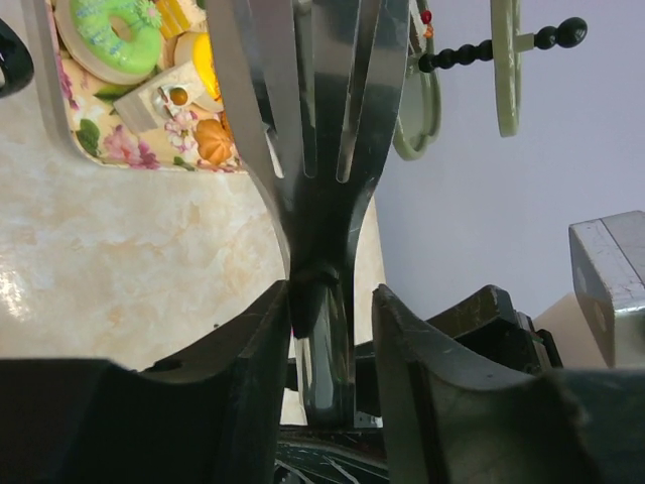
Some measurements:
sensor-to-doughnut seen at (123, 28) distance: 276 mm.
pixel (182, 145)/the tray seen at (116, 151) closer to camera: The tray seen at (116, 151).
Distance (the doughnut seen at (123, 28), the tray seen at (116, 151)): 86 mm.
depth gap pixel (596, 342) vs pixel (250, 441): 69 mm.
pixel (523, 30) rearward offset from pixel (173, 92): 342 mm.
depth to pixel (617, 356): 121 mm.
